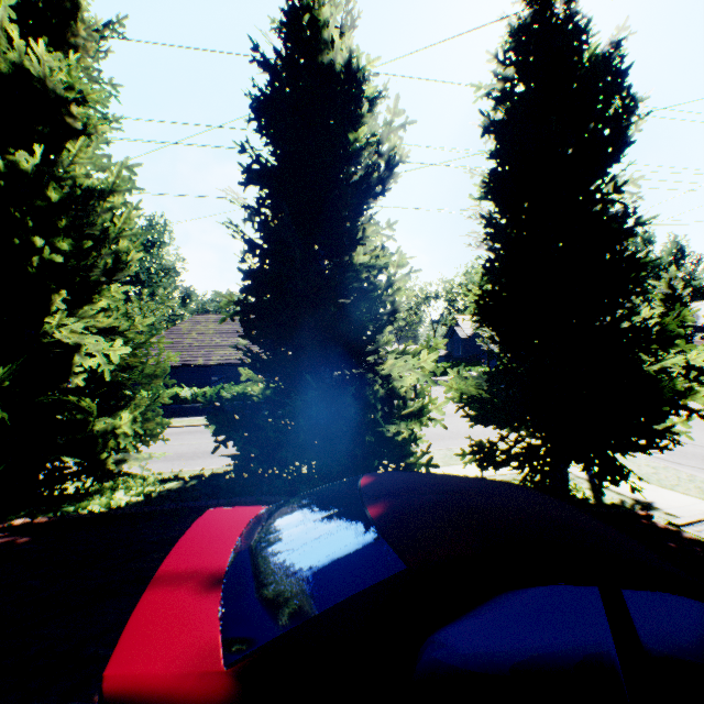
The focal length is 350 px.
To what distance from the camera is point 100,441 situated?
6039mm

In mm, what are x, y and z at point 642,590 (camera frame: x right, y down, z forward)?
(1351, 1106, 1635)

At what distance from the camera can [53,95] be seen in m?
5.91

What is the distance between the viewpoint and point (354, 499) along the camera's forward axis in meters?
2.21

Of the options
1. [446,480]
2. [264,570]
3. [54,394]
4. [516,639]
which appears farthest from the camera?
[54,394]

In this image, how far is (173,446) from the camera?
49.9 ft

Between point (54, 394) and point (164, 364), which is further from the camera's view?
point (164, 364)

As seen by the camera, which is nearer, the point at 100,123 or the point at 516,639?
the point at 516,639

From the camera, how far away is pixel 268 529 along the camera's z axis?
2.19 metres

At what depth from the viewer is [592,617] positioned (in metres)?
1.54

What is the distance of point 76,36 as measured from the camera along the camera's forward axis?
6719 mm

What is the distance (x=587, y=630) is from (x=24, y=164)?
873cm

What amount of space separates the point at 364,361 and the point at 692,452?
12.8 meters

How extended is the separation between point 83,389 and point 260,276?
12.9 ft

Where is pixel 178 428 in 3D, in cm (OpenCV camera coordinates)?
(-954, 421, 1939)

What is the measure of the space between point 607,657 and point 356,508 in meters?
1.26

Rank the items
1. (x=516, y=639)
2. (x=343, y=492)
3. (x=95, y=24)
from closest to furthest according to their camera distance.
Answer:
1. (x=516, y=639)
2. (x=343, y=492)
3. (x=95, y=24)

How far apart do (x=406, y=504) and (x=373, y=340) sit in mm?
4844

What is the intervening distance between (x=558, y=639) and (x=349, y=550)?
947 mm

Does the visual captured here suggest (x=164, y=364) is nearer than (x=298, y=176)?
No

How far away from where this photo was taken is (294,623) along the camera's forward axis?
143 cm

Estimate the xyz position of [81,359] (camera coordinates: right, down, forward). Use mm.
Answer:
(-4627, 123, 6031)

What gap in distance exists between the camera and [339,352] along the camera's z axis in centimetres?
697
